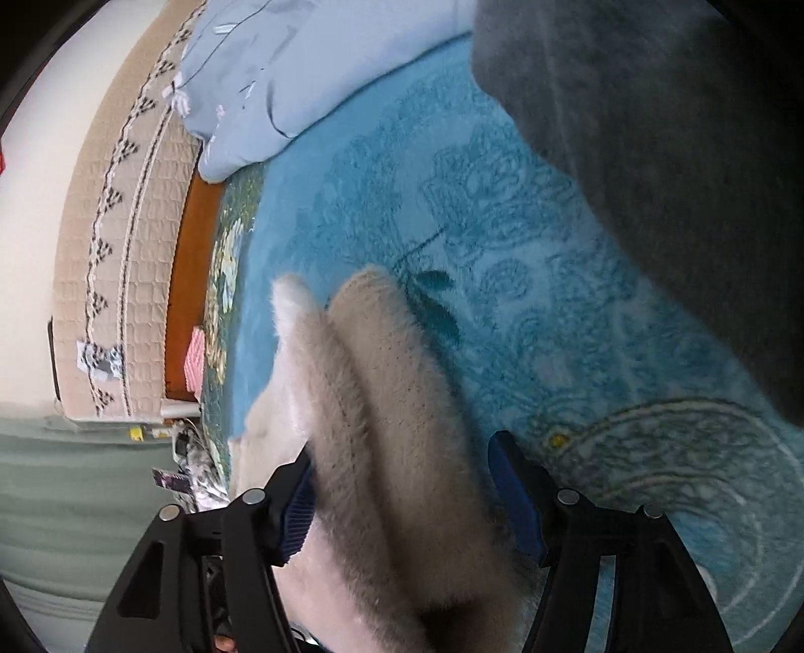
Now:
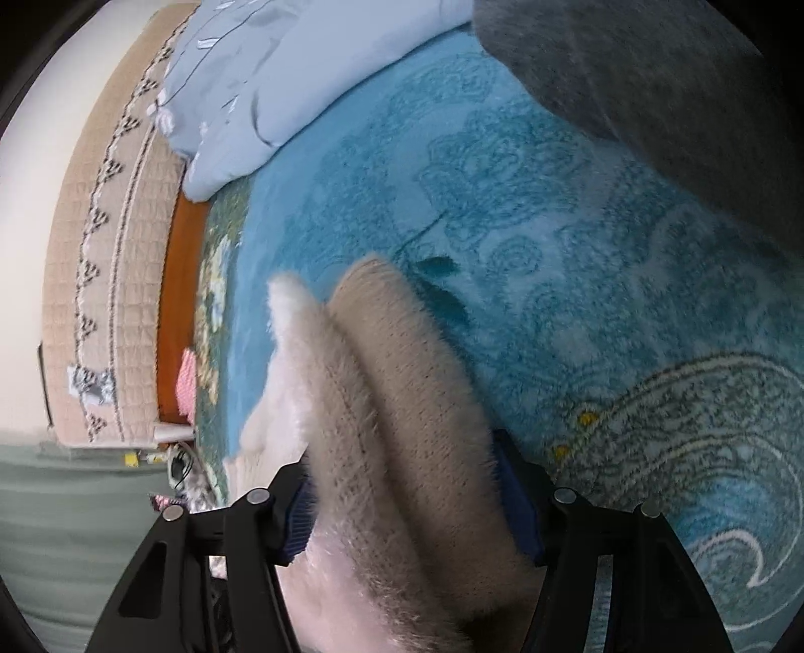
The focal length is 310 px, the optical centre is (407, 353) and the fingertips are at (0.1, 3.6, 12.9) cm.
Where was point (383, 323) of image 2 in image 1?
[374, 336]
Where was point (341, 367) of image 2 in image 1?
[339, 376]
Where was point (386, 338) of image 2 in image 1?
[375, 350]
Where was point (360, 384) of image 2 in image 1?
[355, 393]
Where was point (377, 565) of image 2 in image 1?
[351, 553]
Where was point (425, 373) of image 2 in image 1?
[407, 386]
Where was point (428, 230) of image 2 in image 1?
[429, 242]
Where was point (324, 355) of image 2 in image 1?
[324, 363]
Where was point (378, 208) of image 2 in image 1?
[384, 214]
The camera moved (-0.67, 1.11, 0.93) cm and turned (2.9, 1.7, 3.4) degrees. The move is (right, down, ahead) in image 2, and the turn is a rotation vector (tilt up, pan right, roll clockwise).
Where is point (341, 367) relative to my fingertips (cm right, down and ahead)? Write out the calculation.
In image 1: (339, 376)
Lens distortion: small
With the camera's turn undone = (339, 376) rotated by (-2.9, -1.7, -3.4) degrees = (331, 396)
Shift in y = 396 − 367 = 29 px
Pixels from centre = 396 − 353 = 43 px
Depth = (focal length × move down − pixels from centre × move ahead) / shift = (310 × 1.11 − 43 × 0.93) / 29 = (344.1 − 39.99) / 29 = 304.11 / 29 = 10.5 cm
Right of the camera = (x − centre x) × depth / focal length = (341 − 407) × 10.5 / 310 = -2.2 cm
Down from the camera = (y − centre y) × depth / focal length = (367 − 353) × 10.5 / 310 = 0.5 cm
Offset = (right, down, depth) − fingertips = (-2.2, 0.5, 10.5) − (0.1, 3.6, 12.9) = (-2.3, -3.1, -2.4) cm
Would closing now pinch that exact spot? no
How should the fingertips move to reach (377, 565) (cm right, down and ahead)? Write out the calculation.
In image 1: (351, 553)
Lens distortion: too large to triangulate
Depth ≈ 8.0 cm
Right of the camera ≈ -0.9 cm
Down from the camera ≈ 6.6 cm
Offset = (right, down, depth) − fingertips = (-0.9, 6.6, 8.0) − (0.1, 3.6, 12.9) = (-1.0, 3.0, -4.9) cm
Would closing now pinch that exact spot? no
